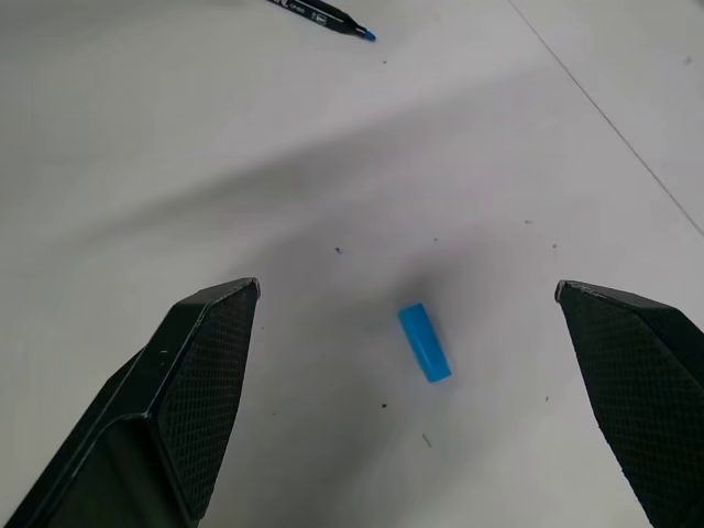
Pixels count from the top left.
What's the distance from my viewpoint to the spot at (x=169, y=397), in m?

0.060

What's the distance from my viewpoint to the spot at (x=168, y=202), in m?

0.186

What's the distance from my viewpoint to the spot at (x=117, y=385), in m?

0.062

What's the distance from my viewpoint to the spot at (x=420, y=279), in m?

0.198

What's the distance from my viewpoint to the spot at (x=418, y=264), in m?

0.201

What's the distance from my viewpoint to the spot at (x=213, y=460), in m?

0.074

